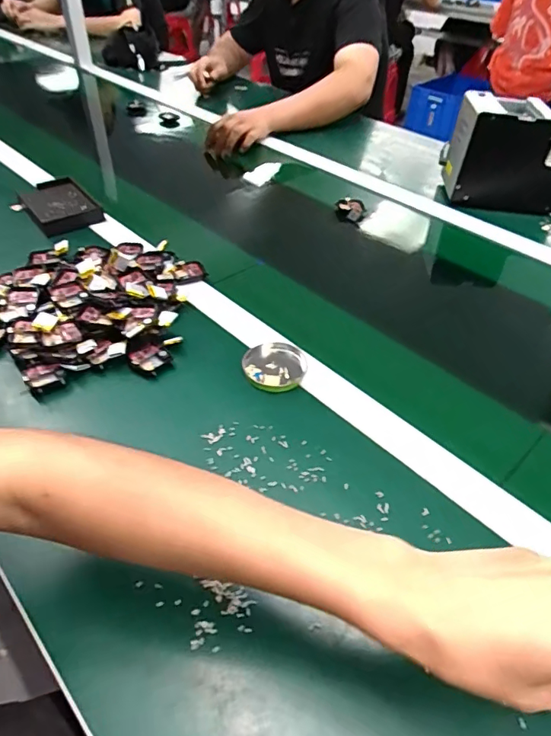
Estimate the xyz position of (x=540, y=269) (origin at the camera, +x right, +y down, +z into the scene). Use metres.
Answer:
(0.472, -0.175, 0.864)

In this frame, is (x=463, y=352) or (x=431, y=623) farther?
(x=463, y=352)

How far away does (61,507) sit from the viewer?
263 millimetres

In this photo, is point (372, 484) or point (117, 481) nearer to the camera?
point (117, 481)

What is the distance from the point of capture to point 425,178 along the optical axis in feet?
3.084

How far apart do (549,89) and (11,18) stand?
221.5 cm

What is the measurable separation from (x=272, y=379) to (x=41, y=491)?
0.883ft

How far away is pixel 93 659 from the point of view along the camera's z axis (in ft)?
1.037

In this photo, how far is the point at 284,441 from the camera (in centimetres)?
44.0

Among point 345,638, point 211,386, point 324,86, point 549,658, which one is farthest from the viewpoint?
point 324,86

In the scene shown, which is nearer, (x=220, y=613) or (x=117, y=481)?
(x=117, y=481)

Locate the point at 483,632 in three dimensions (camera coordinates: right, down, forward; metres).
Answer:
(0.098, 0.125, 0.230)

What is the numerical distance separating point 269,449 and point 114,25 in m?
1.304

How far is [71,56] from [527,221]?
3.788 ft

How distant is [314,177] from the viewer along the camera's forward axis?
2.858 feet

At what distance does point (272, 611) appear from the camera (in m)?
0.335

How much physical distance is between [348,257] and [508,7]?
2235 mm

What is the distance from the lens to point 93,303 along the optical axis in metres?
0.528

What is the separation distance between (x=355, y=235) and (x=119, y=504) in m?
0.650

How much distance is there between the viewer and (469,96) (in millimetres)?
786

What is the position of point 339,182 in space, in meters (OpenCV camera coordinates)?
(0.112, -0.322, 0.845)

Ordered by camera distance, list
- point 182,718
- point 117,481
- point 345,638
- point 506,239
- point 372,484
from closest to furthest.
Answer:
point 117,481, point 182,718, point 345,638, point 372,484, point 506,239

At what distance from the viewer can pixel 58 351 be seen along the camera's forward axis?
0.486 meters
